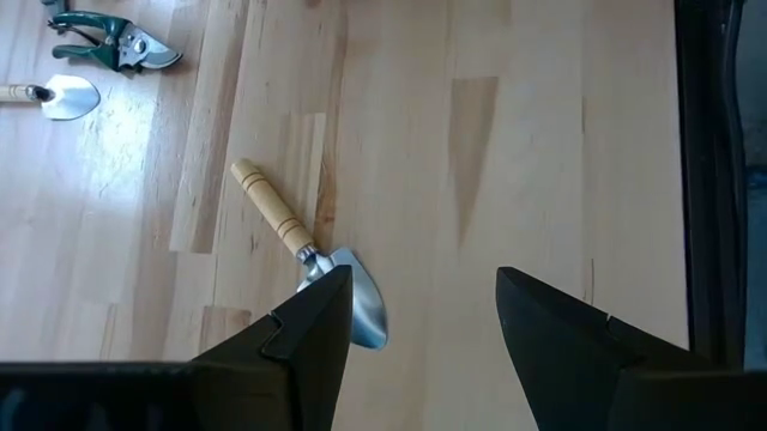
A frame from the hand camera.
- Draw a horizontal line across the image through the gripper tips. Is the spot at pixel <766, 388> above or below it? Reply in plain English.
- In the image, the spot at pixel <766, 388> is below the gripper tips.
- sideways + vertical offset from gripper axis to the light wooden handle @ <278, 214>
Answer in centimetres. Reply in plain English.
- To line the gripper up with the light wooden handle @ <278, 214> in its own frame, it should move 8.8cm to the left and 3.7cm down.
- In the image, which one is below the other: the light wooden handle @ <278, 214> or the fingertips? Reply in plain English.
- The fingertips appear below the light wooden handle @ <278, 214> in the image.
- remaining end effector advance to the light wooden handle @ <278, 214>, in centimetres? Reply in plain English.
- The light wooden handle @ <278, 214> lies ahead of the gripper tips, along the gripper axis, by 16.6cm.
